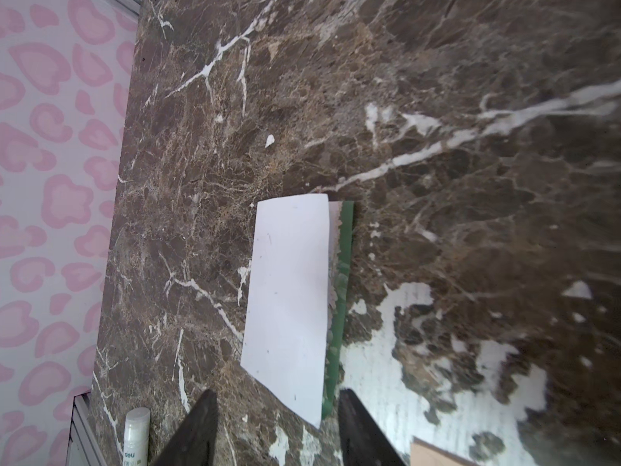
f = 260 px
Lateral offset direction of the white glue stick relative to the TCP: left or right? Left, no doubt.
Need depth of the white glue stick from the camera. Around 11.6 inches.
